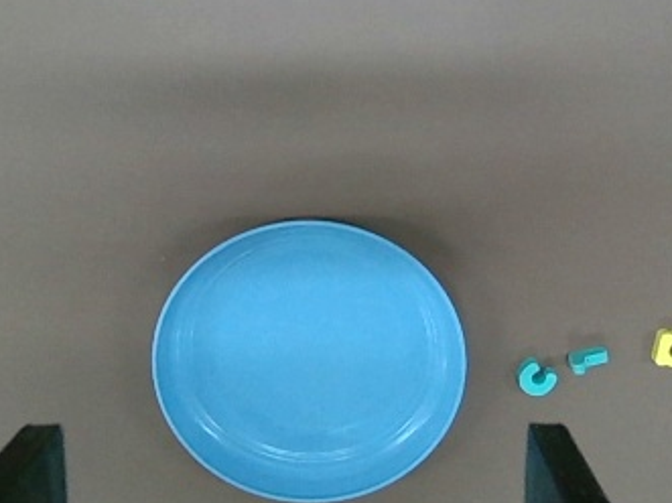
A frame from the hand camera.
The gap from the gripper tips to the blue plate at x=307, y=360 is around 14.2 inches.
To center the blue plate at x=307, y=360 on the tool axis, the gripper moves 0.6 inches to the left and 4.3 inches down.
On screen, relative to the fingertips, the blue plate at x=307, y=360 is higher.
